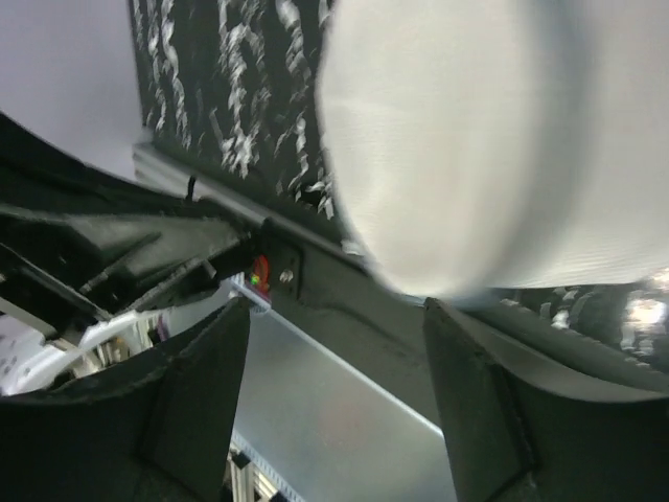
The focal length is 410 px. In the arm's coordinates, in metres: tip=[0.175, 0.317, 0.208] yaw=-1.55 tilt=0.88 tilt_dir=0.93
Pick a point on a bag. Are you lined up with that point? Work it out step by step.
Bag: pixel (471, 136)
Going straight down, the gripper lands at: (447, 250)
Gap right in the picture ≈ 0.006 m
Gap up in the picture ≈ 0.056 m
Picture right, in the arm's axes = (cos(yaw), sin(yaw)) = (cos(-1.55), sin(-1.55)) = (0.021, -1.000)
Picture up, in the arm's axes = (-sin(yaw), cos(yaw)) = (1.000, 0.021)
Move = gap right · picture right + gap up · picture up = 0.006 · (0.021, -1.000) + 0.056 · (1.000, 0.021) = (0.056, -0.005) m
New position = tip + move = (0.175, 0.317) + (0.056, -0.005) = (0.231, 0.312) m
Length of the move = √(0.056² + (-0.005)²) = 0.056 m
Lined up (within 0.02 m)? 0.056 ≥ 0.02, so no
